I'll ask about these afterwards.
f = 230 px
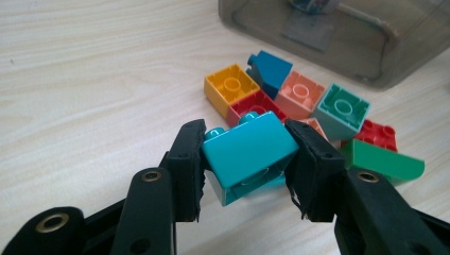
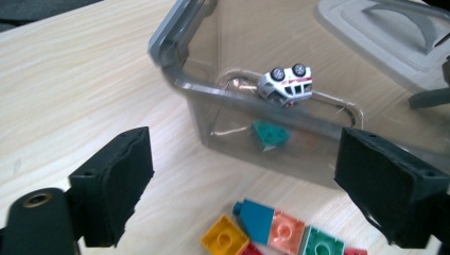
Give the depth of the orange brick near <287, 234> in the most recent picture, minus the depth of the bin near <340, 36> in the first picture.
-5 centimetres
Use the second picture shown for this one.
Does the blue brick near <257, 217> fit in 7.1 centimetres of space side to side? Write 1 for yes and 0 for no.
1
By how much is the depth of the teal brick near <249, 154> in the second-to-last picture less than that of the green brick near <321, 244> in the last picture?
11 centimetres
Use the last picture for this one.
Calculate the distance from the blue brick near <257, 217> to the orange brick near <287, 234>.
About 3 centimetres
